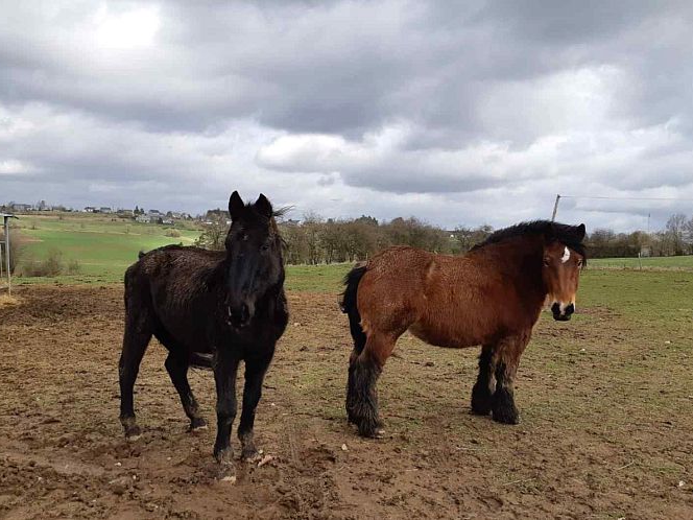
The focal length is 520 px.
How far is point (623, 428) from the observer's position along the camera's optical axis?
5.94 m

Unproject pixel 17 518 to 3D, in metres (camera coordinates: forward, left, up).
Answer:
(3.69, 2.36, -1.85)

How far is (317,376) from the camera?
792 cm

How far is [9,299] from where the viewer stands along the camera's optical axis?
1478 centimetres

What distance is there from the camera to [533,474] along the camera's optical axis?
15.5ft

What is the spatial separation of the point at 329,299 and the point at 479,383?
11.6m

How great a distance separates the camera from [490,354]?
627 cm

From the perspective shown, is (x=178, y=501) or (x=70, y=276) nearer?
(x=178, y=501)

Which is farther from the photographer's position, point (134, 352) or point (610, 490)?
point (134, 352)

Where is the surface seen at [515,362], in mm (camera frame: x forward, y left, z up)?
(6088, -1947, -1190)

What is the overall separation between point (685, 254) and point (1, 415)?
58554 millimetres

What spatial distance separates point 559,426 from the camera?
5994 mm

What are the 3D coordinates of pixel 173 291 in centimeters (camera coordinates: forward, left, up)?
(493, 164, -30)

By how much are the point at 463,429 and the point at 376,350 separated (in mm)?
1377

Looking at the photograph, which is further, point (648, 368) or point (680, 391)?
point (648, 368)

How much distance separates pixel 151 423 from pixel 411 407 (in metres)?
3.08

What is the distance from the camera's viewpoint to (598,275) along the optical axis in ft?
94.4

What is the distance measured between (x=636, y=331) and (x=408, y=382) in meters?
7.51

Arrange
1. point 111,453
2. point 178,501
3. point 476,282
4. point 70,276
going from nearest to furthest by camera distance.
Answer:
point 178,501 → point 111,453 → point 476,282 → point 70,276

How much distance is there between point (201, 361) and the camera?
5.63 meters

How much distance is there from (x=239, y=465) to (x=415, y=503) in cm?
158

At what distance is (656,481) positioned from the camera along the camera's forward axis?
463 centimetres

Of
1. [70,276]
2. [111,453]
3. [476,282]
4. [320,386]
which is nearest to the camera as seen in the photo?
[111,453]
